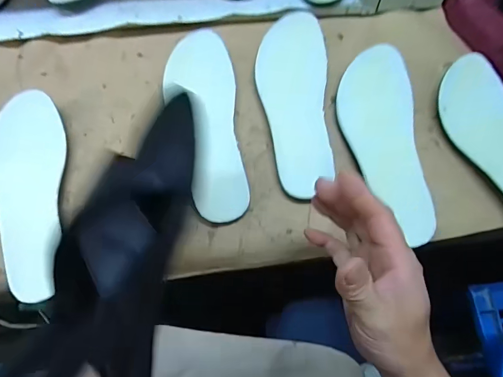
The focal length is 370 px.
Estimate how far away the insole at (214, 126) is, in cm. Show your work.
Endpoints: (193, 31), (217, 223)
Real size: about 23.0 cm
Size in pixels = sqrt((217 - 193)^2 + (223 - 31)^2) = 193 px
Depth = focal length * real size / size in pixels = 370 * 23.0 / 193 = 44.1 cm
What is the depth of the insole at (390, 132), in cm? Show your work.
Endpoints: (375, 45), (412, 248)
Real size: about 23.3 cm
Size in pixels = sqrt((412 - 375)^2 + (248 - 45)^2) = 206 px
Depth = focal length * real size / size in pixels = 370 * 23.3 / 206 = 41.8 cm
